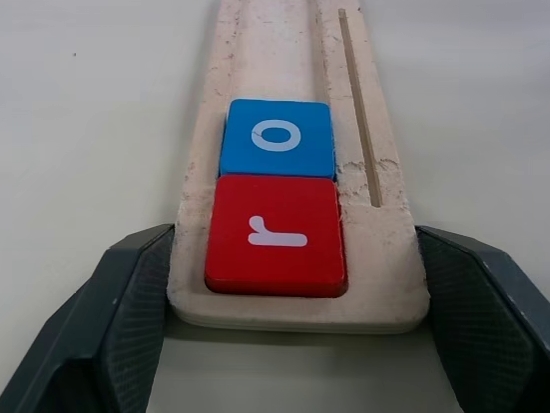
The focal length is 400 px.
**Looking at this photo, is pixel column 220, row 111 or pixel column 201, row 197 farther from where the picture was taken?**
That's pixel column 220, row 111.

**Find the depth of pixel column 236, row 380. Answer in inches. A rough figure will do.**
I'd estimate 3 inches.

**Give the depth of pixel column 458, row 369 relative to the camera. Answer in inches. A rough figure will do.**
Looks like 3 inches.

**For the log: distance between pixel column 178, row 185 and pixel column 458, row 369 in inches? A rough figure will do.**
About 4 inches.

